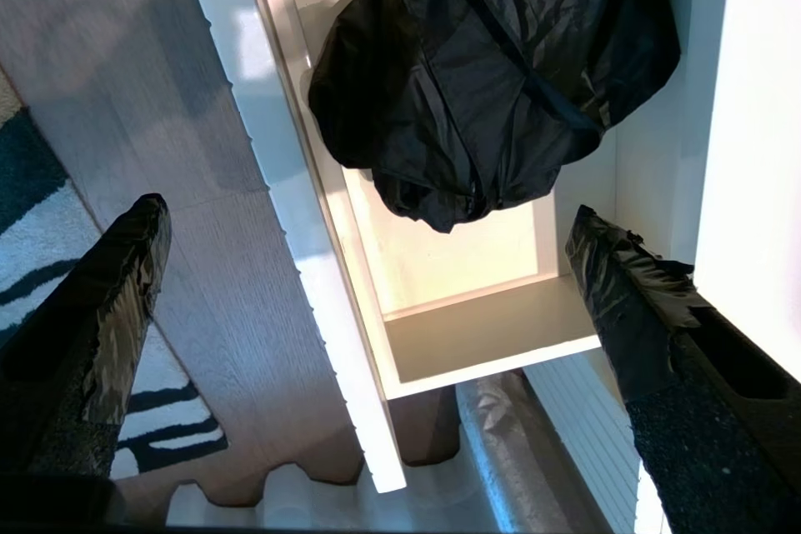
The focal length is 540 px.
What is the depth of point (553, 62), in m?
0.237
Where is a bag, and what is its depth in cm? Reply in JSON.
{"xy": [499, 50], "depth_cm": 23.3}
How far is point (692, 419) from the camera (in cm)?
8.1
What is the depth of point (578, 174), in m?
0.360
